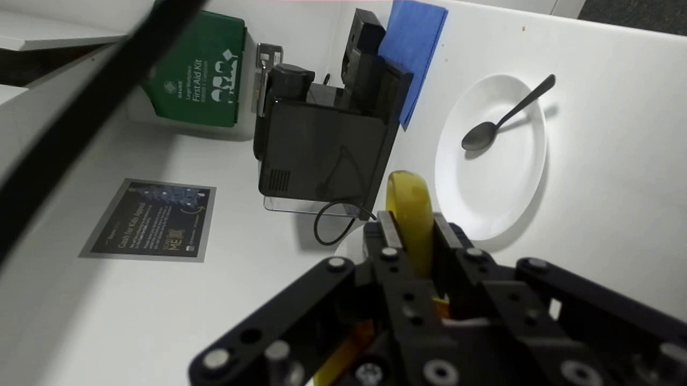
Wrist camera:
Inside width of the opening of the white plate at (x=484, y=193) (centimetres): 17 cm
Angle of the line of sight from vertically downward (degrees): 73°
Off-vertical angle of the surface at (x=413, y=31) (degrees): 90°
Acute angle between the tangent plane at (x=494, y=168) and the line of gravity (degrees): 89°
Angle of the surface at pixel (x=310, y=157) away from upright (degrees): 2°
